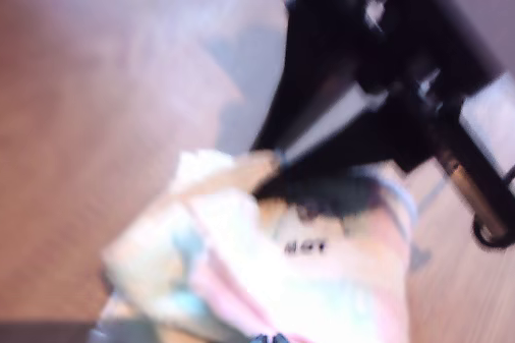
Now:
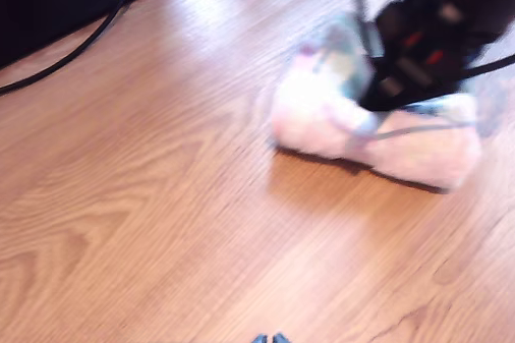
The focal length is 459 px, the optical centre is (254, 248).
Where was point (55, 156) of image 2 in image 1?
out of view
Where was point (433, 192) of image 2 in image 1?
hidden
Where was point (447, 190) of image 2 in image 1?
hidden
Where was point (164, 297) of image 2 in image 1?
[22, 298]
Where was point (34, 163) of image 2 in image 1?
out of view
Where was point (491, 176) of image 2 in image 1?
hidden
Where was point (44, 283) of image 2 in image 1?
out of view
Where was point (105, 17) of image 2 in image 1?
out of view
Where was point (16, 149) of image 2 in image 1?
out of view
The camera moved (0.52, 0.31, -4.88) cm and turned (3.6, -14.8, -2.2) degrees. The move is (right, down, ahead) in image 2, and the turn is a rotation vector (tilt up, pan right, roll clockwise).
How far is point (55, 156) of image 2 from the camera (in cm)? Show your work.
In image 1: out of view, so can't triangulate
Depth ~ 31.4 cm
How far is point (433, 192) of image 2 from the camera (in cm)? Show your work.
In image 1: hidden, so can't triangulate
Depth ~ 30.3 cm
